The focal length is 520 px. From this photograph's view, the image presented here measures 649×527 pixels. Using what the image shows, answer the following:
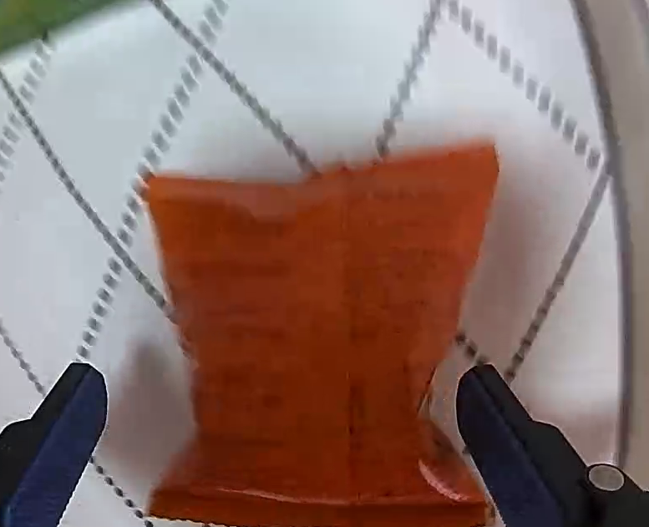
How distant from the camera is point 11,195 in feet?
0.508

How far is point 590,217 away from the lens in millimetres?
119

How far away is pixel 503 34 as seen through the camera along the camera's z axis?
0.396 ft

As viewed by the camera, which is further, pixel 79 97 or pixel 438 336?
pixel 79 97

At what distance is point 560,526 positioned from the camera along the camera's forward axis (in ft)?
0.230

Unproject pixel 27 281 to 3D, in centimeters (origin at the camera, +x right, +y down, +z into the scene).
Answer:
(-10.1, 0.8, 15.6)

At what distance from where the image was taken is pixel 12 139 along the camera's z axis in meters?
0.153

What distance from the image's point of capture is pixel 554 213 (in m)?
0.121

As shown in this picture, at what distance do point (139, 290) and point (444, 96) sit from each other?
10.1cm

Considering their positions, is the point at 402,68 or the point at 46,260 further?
the point at 46,260

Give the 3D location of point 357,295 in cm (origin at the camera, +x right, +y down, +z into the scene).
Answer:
(0.8, 0.8, 12.3)

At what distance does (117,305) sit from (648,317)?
152 mm

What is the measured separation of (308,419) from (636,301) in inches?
3.58

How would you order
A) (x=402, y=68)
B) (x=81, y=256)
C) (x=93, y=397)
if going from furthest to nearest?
(x=81, y=256)
(x=402, y=68)
(x=93, y=397)

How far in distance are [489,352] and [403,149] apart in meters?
0.056

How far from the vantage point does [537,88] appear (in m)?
0.120

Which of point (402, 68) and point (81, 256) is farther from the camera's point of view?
point (81, 256)

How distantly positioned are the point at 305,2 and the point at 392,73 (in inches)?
1.26

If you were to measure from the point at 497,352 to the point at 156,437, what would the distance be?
0.103m

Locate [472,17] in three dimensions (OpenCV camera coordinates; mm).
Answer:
(40, -64, 122)

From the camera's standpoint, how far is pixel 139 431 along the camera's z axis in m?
0.150

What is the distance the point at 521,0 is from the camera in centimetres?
11.9

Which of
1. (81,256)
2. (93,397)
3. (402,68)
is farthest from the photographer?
(81,256)
